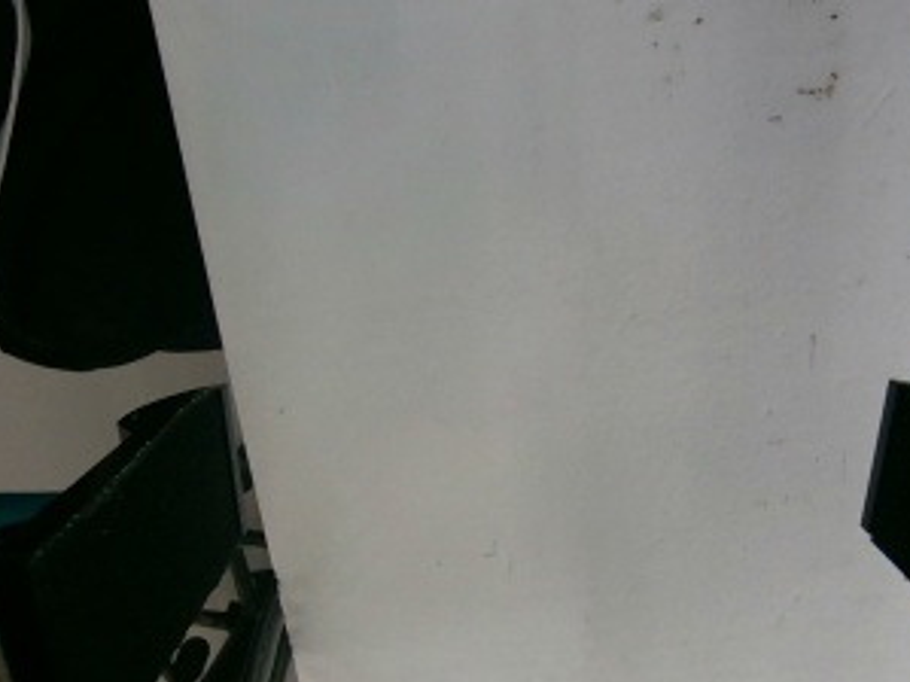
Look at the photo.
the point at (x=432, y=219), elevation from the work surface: 0 inches
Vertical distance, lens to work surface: 10 inches
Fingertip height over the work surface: 6 inches
